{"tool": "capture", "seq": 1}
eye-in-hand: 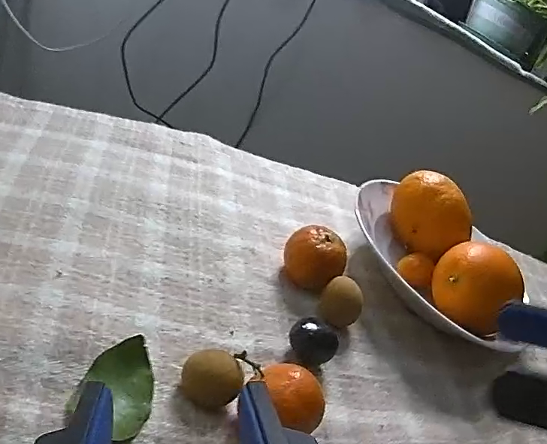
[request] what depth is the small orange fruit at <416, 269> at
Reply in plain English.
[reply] From where the picture was taken, the small orange fruit at <416, 269> is about 32.0 centimeters away.
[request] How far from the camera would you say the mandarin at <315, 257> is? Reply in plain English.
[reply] In this image, the depth of the mandarin at <315, 257> is roughly 27.0 centimeters.
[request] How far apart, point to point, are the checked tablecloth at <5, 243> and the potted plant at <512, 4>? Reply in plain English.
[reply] The checked tablecloth at <5, 243> and the potted plant at <512, 4> are 84.7 centimeters apart.
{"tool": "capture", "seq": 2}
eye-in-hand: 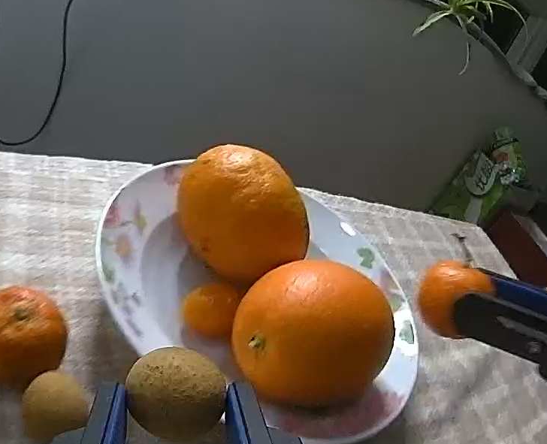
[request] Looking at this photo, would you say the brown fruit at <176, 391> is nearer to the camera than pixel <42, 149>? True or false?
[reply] true
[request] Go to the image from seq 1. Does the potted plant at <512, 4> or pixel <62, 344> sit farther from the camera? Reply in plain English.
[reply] Seen from the camera, of the potted plant at <512, 4> and pixel <62, 344> the further one is the potted plant at <512, 4>.
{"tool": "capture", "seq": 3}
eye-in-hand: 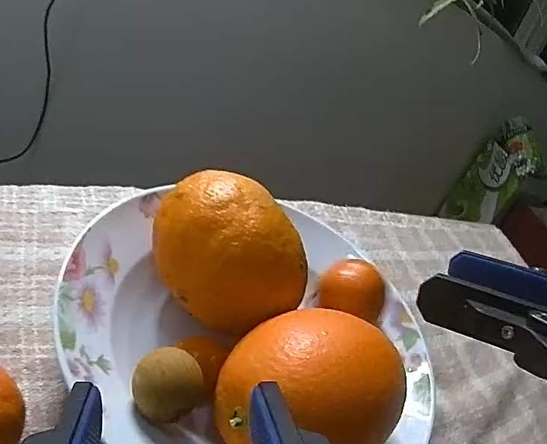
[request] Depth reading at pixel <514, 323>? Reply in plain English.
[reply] The camera is separated from pixel <514, 323> by 14.7 centimeters.
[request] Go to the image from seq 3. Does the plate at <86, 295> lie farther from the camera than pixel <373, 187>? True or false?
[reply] false
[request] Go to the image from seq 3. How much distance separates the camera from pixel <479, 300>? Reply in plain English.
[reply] The camera is separated from pixel <479, 300> by 16.3 centimeters.
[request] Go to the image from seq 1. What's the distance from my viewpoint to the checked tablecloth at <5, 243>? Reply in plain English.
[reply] The camera sees the checked tablecloth at <5, 243> at a depth of 20.8 centimeters.
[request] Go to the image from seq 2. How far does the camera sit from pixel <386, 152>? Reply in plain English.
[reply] Pixel <386, 152> has a depth from the camera of 83.7 centimeters.
